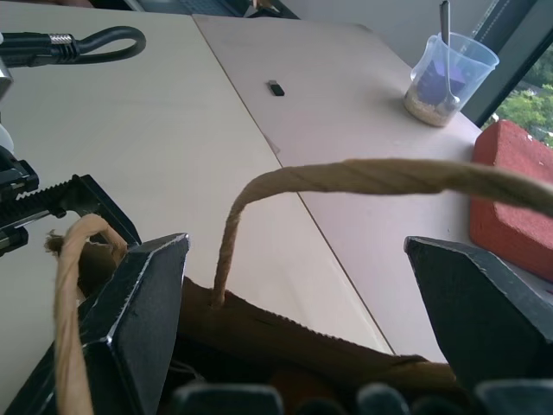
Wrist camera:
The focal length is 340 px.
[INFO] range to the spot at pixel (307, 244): 30.7 centimeters
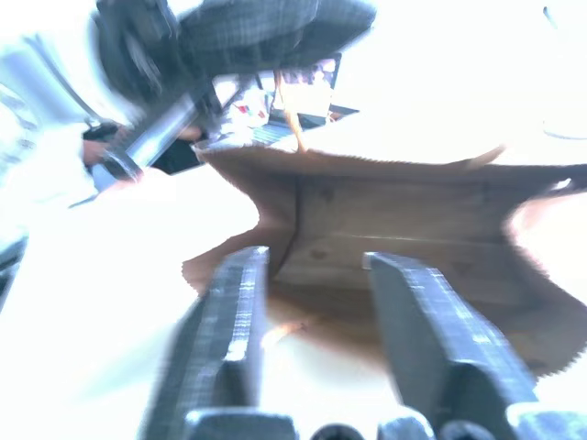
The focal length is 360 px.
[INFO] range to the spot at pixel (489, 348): 6.1 centimeters
